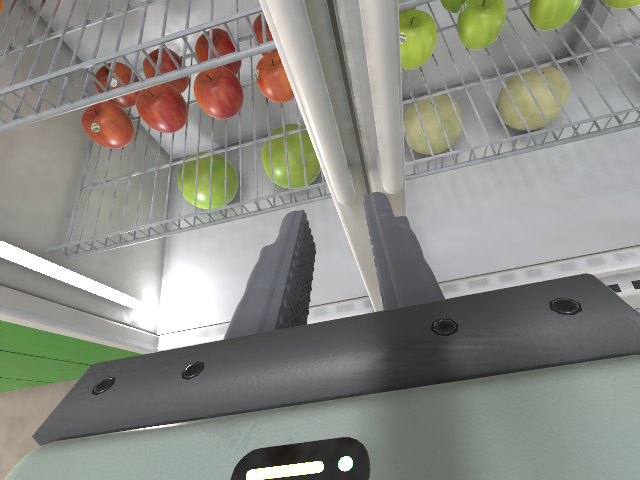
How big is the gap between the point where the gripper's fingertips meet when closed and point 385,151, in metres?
0.089

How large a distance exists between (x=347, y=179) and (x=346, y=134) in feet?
0.138

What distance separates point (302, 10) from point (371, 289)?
513mm

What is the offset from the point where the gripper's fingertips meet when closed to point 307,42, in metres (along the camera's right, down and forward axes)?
(-0.016, -0.086, -0.013)

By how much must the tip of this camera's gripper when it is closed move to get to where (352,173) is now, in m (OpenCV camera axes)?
(0.021, -0.053, 0.149)

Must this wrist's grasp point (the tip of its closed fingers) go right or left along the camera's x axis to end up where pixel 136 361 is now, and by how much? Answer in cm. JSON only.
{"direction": "left", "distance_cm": 5.1}

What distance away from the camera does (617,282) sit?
73.3 cm

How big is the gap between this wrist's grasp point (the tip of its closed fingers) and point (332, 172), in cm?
8.6

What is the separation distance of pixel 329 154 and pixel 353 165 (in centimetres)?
8.6

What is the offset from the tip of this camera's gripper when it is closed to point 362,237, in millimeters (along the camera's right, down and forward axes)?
(43, 5, 265)

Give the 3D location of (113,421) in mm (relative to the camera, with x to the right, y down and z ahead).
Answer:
(-38, 33, 66)

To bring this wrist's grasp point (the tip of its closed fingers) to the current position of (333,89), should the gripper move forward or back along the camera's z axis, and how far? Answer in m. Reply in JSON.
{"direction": "forward", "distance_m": 0.064}

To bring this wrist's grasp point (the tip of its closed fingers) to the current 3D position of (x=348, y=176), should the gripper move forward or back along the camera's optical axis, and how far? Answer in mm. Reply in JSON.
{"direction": "forward", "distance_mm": 87}

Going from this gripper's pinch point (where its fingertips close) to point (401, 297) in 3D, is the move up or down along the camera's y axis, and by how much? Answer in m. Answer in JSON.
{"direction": "down", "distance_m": 0.024}

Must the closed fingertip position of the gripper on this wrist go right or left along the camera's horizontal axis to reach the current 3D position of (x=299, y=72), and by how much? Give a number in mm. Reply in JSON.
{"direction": "left", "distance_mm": 20}

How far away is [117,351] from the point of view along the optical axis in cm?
107.3

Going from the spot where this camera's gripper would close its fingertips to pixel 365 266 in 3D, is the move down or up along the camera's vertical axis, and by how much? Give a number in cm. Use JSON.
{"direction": "down", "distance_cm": 4.8}

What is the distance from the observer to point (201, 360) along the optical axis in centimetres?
7.6

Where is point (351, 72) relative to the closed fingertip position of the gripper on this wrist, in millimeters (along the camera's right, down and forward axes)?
(11, -103, 56)

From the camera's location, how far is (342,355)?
0.218ft
